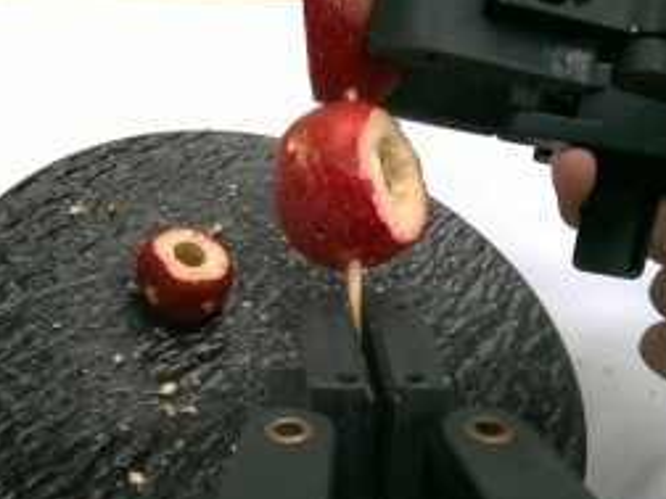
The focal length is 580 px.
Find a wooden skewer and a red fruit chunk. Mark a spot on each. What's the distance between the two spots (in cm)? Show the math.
Wooden skewer: at (352, 299), depth ≈ 9.5 cm
Red fruit chunk: at (347, 180), depth ≈ 8.2 cm
Gap across the image ≈ 1.7 cm
Depth gap = 9.5 - 8.2 = 1.3 cm
Total distance = √(gap across the image² + depth gap²) = √(1.7² + 1.3²) = 2.1 cm
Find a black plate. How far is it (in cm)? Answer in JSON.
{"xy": [51, 357], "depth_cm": 16.5}
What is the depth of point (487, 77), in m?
0.10
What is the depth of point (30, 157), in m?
0.25
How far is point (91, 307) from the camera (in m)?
0.18
